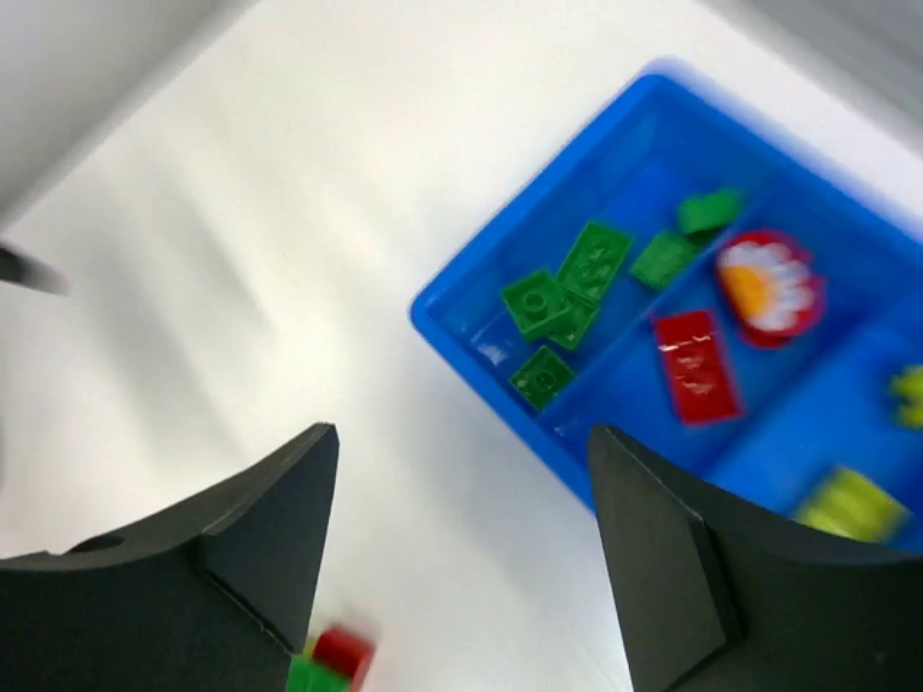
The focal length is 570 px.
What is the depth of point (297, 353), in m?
0.416
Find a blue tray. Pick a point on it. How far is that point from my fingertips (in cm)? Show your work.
Where the fingertips would meet: at (461, 435), depth: about 14.9 cm
Blue tray: at (658, 147), depth: about 36.0 cm
Forward = object depth - fingertip depth = 36.0 - 14.9 = 21.1 cm
Right of the fingertips: about 12.2 cm
Down from the fingertips: about -15.2 cm
Distance = sqrt(forward^2 + right^2 + down^2) = sqrt(21.1^2 + 12.2^2 + (-15.2)^2) = 28.7 cm
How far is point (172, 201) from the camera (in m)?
0.479
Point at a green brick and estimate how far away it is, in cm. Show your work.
Location: (592, 265)
Edges: (576, 293), (610, 229)
Span in pixels = sqrt((610 - 576)^2 + (293 - 229)^2) = 72 px
Real span: about 4.5 cm
Distance from the camera = focal length * real span / span in pixels = 570 * 4.5 / 72 = 35.6 cm
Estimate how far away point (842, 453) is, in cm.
31.2
